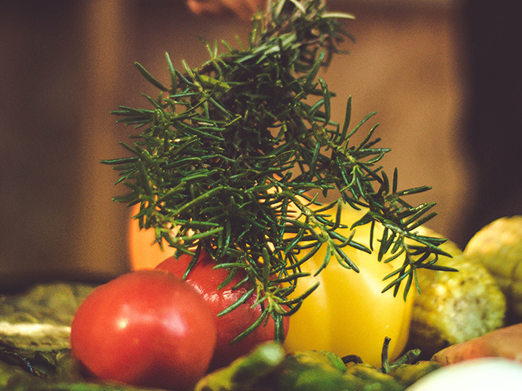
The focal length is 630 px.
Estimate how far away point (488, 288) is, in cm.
44.0
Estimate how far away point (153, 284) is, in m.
0.31
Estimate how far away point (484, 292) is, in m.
0.44
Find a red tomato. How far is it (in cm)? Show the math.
Position in the image: (223, 301)
Edge pixels: (186, 255), (255, 346)
Apparent size = sqrt((255 - 186)**2 + (346 - 255)**2) = 114 px
True size ~ 6.2 cm
Distance from the camera = focal length * true size / apparent size = 630 * 6.2 / 114 = 34.3 cm
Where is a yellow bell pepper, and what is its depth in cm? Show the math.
Position in the image: (351, 302)
Edge pixels: (343, 354), (362, 213)
Apparent size = sqrt((362 - 343)**2 + (354 - 213)**2) = 142 px
True size ~ 8.9 cm
Distance from the camera = focal length * true size / apparent size = 630 * 8.9 / 142 = 39.5 cm
